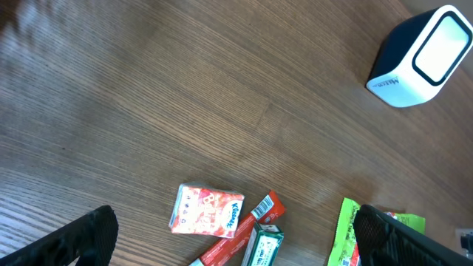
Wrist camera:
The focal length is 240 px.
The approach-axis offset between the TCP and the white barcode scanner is 27.2 cm.
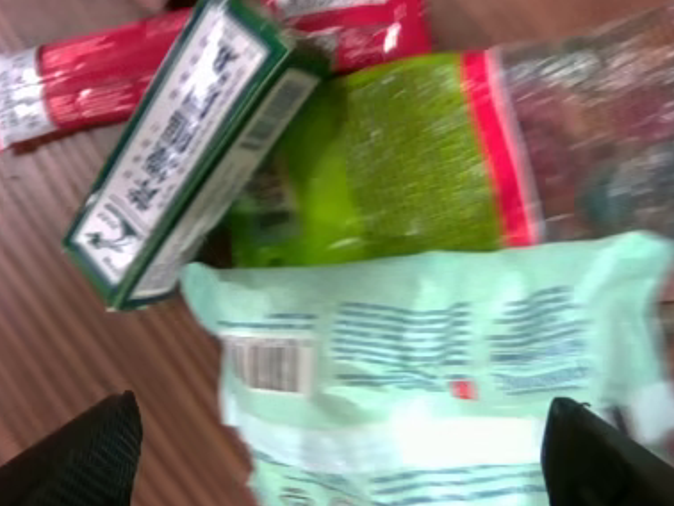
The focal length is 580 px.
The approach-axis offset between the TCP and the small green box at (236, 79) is 7.6 cm.
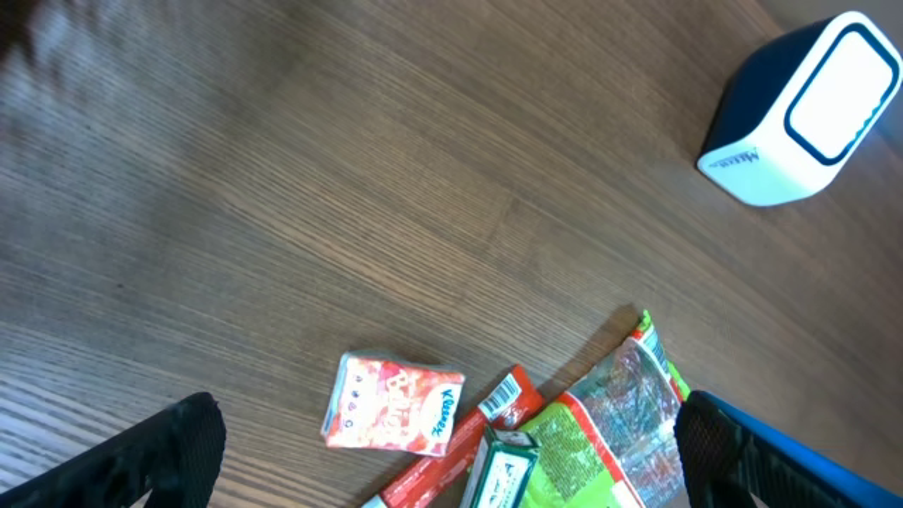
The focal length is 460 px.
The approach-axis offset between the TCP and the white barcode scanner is 27.3 cm.
